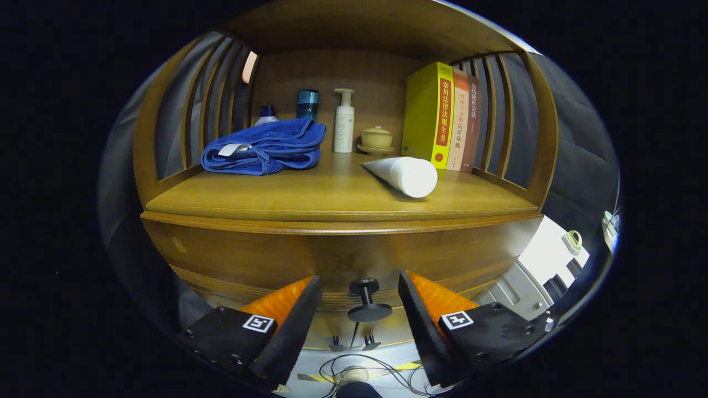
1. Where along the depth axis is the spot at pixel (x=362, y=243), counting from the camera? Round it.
Estimated at 13 centimetres.
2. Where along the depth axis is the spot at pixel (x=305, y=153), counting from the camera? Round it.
Estimated at 23 centimetres.
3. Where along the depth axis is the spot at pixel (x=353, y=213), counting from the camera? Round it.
Estimated at 13 centimetres.
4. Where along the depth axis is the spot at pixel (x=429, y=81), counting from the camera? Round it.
Estimated at 27 centimetres.
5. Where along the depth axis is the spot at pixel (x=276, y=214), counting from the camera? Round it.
Estimated at 12 centimetres.
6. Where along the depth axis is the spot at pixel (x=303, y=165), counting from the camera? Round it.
Estimated at 23 centimetres.
